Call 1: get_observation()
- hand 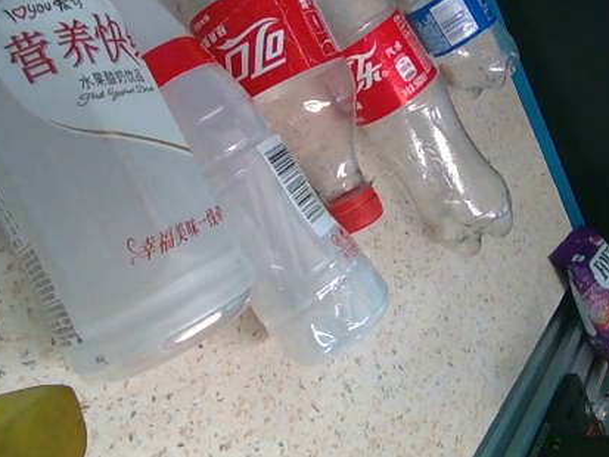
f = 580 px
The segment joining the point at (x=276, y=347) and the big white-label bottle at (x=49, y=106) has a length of 159 mm.
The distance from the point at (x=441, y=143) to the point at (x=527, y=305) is 211 mm.
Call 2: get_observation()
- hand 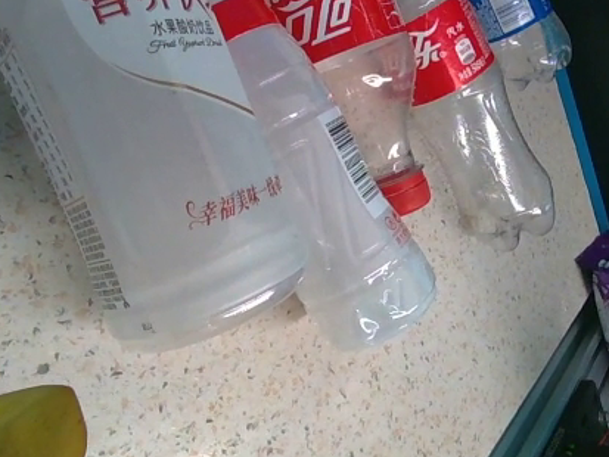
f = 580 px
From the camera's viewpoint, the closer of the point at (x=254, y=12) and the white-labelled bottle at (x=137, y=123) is the white-labelled bottle at (x=137, y=123).
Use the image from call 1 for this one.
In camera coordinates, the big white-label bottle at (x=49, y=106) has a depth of 171 mm.
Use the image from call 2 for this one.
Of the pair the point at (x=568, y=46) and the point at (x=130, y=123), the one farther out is the point at (x=568, y=46).
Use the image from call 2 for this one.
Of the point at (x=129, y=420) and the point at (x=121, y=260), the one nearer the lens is the point at (x=121, y=260).
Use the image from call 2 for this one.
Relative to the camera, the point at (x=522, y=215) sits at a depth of 346 mm.
